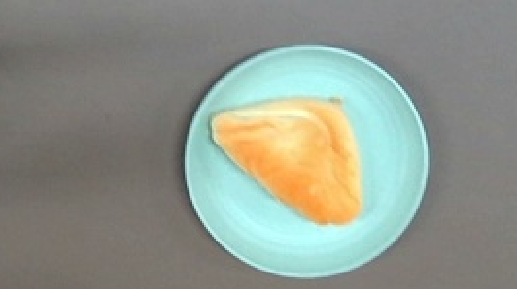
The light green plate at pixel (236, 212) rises 19 millimeters from the table.
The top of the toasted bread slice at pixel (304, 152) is 45 millimeters above the table.
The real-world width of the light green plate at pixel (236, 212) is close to 199 millimeters.
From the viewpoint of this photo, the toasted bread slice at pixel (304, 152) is 594 millimeters away.
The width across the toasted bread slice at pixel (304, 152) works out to 95 millimeters.
